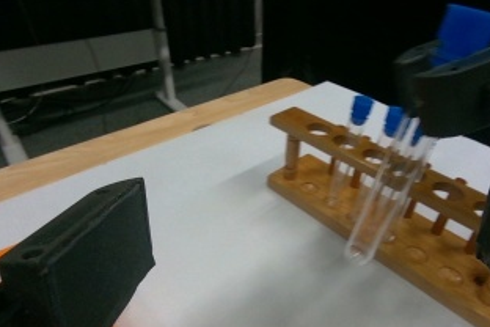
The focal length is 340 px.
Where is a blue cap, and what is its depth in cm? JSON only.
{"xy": [468, 25], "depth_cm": 10.7}
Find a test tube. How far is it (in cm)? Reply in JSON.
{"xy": [363, 102], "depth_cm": 26.4}
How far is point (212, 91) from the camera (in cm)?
204.1
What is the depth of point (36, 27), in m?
1.569
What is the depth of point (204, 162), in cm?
40.3
